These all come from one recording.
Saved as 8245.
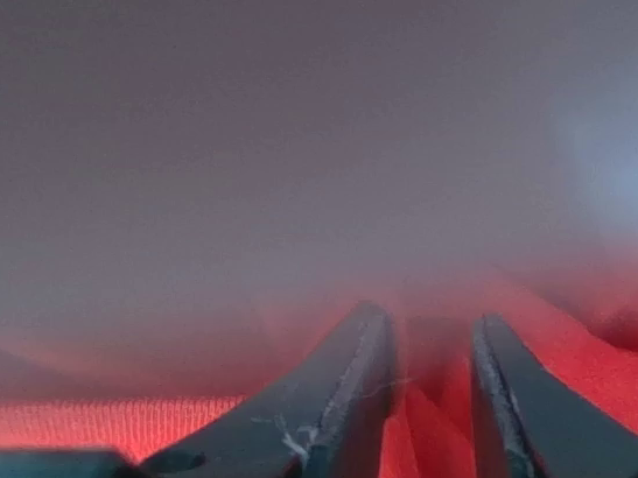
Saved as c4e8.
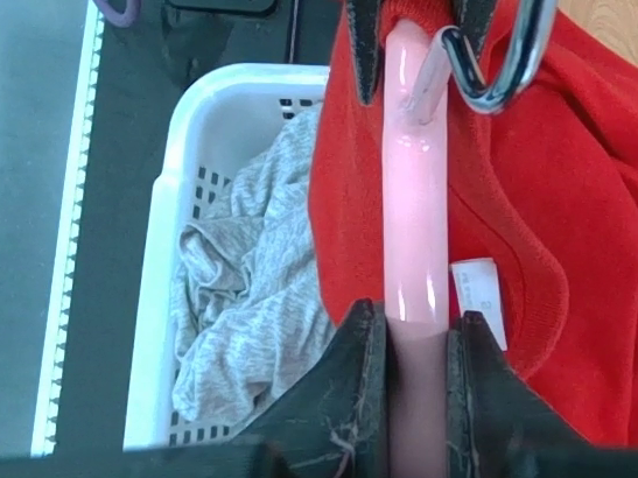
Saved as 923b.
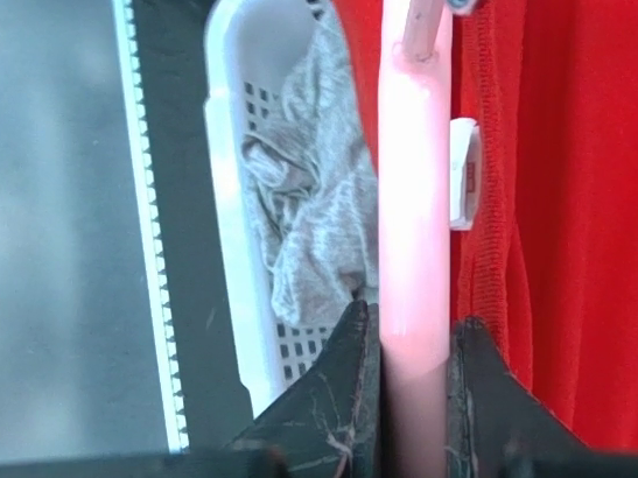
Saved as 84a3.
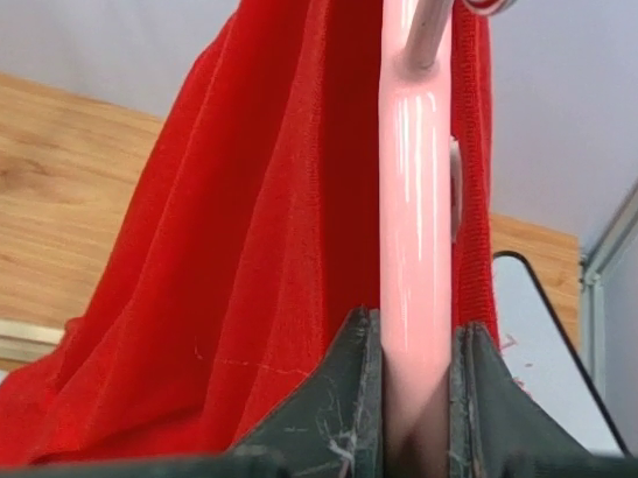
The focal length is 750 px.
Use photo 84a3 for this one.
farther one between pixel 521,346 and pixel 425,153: pixel 521,346
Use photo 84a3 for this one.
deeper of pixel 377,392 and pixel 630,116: pixel 630,116
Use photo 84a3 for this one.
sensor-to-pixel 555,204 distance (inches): 36.6
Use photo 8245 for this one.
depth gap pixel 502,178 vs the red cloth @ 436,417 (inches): 1.7
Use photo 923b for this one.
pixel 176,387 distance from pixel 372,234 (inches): 7.3
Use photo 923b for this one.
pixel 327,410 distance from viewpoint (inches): 3.7
